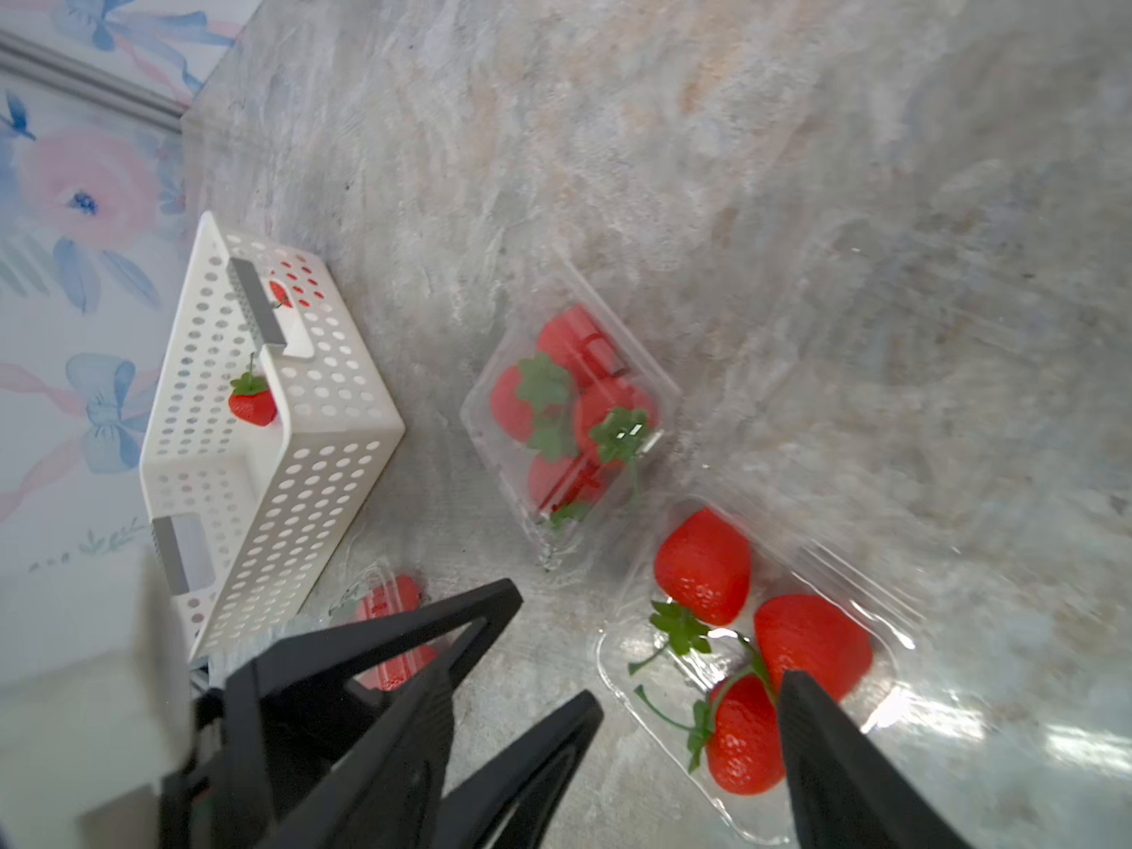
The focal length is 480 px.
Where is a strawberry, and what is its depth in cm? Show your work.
Position in the image: (811, 638)
Edge pixels: (756, 634), (872, 657)
Span in pixels = √((872 - 756)² + (657 - 634)²) = 118 px
Actual span ≈ 4.2 cm
Distance from the camera = focal length × actual span / span in pixels = 480 × 4.2 / 118 = 17.1 cm
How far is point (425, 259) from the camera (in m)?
0.341
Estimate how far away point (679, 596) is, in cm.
19.6
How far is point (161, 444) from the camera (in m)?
0.467
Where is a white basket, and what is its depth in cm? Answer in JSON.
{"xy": [273, 484], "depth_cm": 30.3}
